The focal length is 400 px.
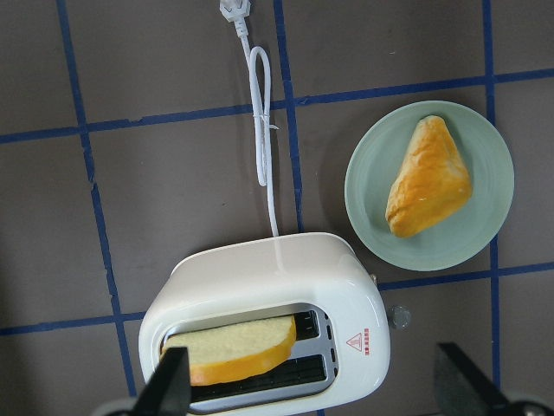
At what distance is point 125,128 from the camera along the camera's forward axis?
0.47m

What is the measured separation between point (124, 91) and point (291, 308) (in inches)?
12.43

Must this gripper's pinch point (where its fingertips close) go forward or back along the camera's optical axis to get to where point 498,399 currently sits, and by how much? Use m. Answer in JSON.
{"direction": "back", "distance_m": 0.049}

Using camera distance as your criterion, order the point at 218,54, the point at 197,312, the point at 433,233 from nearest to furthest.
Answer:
the point at 197,312, the point at 218,54, the point at 433,233

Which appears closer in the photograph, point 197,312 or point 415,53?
point 197,312

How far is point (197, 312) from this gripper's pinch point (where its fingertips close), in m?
0.20

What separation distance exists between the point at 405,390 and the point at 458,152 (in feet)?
1.05

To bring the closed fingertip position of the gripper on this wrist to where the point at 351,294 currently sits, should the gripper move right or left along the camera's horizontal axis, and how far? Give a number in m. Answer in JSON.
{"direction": "right", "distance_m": 0.049}

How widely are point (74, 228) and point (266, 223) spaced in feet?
0.77

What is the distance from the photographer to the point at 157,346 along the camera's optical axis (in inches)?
13.57

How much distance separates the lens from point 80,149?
475mm

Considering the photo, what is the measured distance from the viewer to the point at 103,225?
491 millimetres

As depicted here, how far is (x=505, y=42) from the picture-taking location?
0.46 m

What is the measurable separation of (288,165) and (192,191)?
0.395 feet

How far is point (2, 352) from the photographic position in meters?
0.52

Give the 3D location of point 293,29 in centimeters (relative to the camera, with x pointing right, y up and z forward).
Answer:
(1.3, 20.1, 45.8)

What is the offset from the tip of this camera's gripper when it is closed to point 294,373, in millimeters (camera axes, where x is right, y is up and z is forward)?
(1, -95, 208)

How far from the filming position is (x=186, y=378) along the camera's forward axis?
0.462ft

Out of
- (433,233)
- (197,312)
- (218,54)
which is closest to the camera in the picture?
(197,312)

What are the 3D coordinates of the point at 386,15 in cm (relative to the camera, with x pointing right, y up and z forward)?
(11.9, 21.8, 45.7)

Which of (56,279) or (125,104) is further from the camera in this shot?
(56,279)

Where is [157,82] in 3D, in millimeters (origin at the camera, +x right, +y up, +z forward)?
(-144, 142, 464)

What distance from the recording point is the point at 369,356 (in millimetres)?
350

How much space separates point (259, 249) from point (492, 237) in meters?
0.28

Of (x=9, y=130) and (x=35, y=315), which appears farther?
(x=35, y=315)

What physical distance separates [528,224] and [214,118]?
1.348 feet

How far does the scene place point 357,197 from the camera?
0.48 meters
